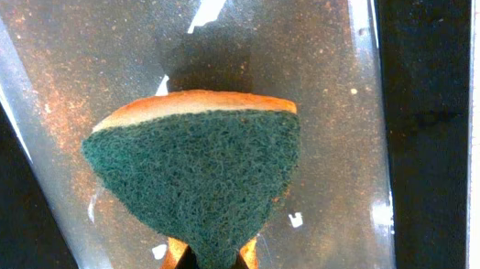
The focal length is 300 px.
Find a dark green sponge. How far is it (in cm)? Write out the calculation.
Pixel: (193, 167)
Opposite edges: (142, 221), (242, 111)
Size in pixels = sqrt((242 - 142)^2 + (221 - 111)^2) = 149 px
Physical size: about 4.0 cm
Distance = focal length * physical size / size in pixels = 300 * 4.0 / 149 = 8.1 cm
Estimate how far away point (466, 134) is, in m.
0.10
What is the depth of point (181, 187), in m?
0.08
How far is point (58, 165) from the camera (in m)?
0.14
